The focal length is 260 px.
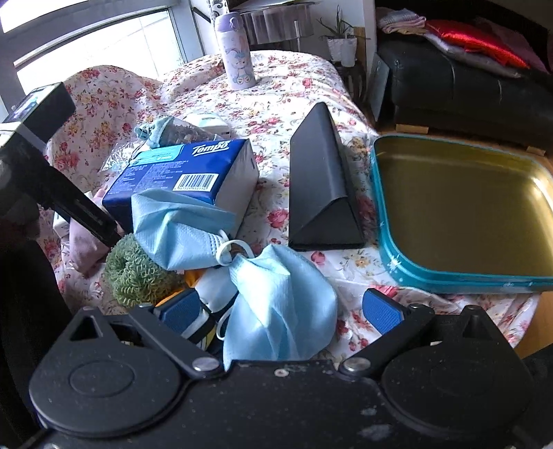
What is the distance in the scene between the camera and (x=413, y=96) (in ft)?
2.61

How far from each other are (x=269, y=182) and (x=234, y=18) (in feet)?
1.25

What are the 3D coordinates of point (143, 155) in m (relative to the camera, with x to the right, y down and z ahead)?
(-0.160, -0.084, 0.259)

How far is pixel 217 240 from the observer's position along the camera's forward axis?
0.15 m

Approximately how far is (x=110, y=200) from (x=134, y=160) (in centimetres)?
6.1

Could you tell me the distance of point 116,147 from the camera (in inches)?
15.82

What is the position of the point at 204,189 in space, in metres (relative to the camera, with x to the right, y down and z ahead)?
(-0.061, -0.031, 0.196)

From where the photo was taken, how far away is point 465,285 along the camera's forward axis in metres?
0.16

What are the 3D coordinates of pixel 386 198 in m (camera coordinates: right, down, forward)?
(0.108, -0.031, 0.254)

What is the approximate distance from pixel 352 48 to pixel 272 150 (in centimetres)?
91.7

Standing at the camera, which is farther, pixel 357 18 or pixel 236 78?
pixel 357 18

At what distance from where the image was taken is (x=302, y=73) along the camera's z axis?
502mm

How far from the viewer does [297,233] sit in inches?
7.86

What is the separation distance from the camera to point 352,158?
0.929 feet

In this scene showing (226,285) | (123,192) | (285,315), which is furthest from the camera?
(123,192)

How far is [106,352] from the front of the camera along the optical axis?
0.06 m

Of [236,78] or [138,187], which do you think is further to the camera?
[236,78]

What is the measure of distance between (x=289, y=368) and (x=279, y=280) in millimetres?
80

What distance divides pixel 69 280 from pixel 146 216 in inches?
8.06

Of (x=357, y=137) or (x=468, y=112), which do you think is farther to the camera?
(x=468, y=112)

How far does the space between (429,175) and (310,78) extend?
13.83 inches

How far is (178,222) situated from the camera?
15.4 cm

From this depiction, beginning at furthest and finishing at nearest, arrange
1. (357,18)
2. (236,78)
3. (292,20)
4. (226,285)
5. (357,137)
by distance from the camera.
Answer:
(357,18) → (292,20) → (236,78) → (357,137) → (226,285)
